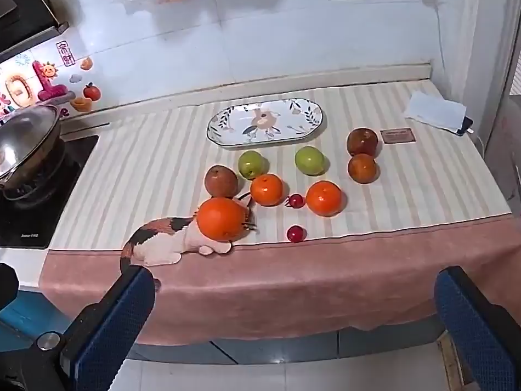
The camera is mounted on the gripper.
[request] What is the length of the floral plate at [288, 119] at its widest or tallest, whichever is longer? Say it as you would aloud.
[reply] Two hundred seventy-nine millimetres.
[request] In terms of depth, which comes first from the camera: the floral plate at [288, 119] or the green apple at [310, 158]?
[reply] The green apple.
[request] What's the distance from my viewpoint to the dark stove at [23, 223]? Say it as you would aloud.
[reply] Six hundred seventy-five millimetres.
